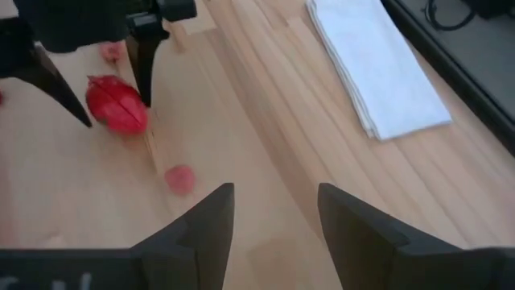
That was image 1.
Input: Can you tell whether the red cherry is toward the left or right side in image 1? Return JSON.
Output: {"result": "left"}
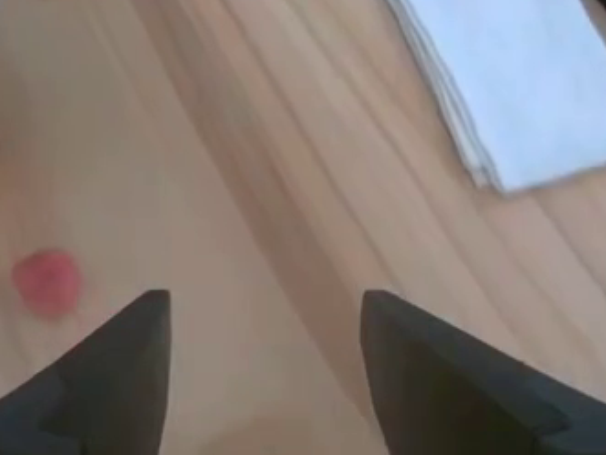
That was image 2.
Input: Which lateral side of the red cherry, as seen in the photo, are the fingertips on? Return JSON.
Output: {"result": "right"}
